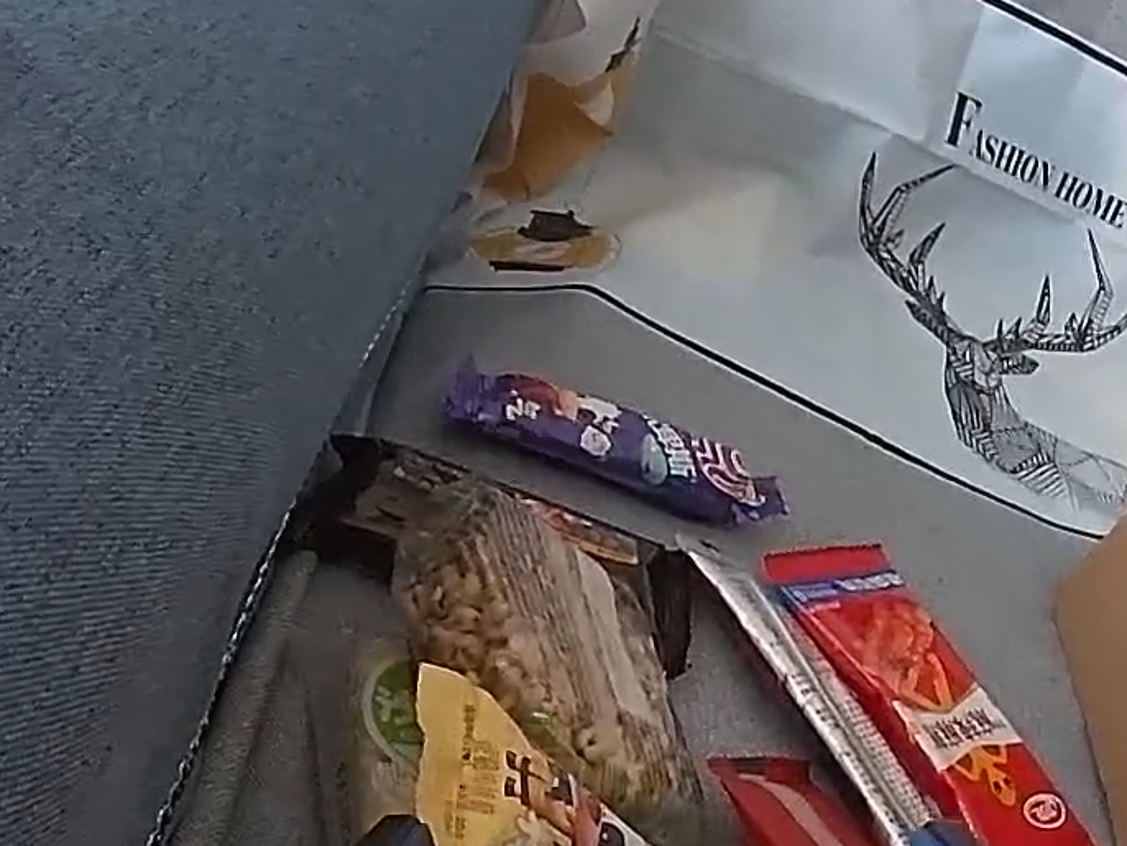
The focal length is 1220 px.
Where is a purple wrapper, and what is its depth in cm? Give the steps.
Position in the image: (630, 449)
Endpoints: (452, 383), (785, 511)
Span in the image = √((785 - 452)² + (511 - 383)²) = 357 px
Physical span ≈ 12.0 cm
Distance = focal length · physical span / span in the image = 1220 · 12.0 / 357 = 41.0 cm
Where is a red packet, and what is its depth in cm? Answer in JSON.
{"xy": [894, 656], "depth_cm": 39.6}
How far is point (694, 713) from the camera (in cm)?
34.8
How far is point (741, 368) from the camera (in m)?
0.50
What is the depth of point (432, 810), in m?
0.21
